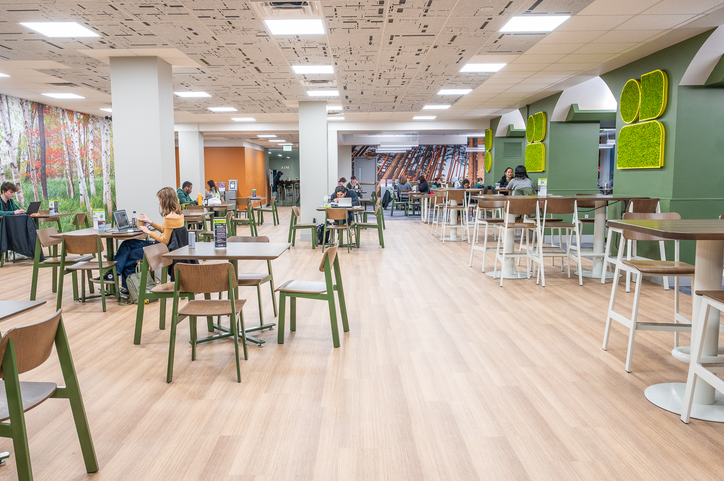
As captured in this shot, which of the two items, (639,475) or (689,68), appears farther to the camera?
(689,68)

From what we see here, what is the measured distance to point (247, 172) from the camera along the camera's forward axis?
2206cm

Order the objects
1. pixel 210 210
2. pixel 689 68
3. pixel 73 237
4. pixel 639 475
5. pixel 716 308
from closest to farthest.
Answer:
pixel 639 475 < pixel 716 308 < pixel 73 237 < pixel 689 68 < pixel 210 210

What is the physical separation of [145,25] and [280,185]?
22.2 m

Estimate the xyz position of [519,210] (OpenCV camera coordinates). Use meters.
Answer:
(1.87, -0.36, 5.97)

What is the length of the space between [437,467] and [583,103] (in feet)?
31.1

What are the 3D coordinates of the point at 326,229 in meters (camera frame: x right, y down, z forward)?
(-0.65, -0.20, 8.93)

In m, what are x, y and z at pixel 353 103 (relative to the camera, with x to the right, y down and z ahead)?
(-0.19, -3.13, 11.32)

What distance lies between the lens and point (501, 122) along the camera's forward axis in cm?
1415

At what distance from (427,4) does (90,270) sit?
4809mm

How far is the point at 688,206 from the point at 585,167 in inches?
173

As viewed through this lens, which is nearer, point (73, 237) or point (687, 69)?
point (73, 237)

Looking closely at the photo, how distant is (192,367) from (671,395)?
10.0 feet

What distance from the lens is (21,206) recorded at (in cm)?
1019

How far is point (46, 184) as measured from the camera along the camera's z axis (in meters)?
11.0

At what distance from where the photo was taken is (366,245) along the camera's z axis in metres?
10.0

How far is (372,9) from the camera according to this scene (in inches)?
192

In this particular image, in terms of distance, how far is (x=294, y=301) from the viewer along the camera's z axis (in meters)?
4.22

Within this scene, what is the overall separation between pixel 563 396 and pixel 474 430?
75 cm

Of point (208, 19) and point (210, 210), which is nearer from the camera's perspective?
point (208, 19)

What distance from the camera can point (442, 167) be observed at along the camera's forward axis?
25.5 m

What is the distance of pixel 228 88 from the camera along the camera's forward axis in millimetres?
9079

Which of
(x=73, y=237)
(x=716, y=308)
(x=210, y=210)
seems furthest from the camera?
(x=210, y=210)
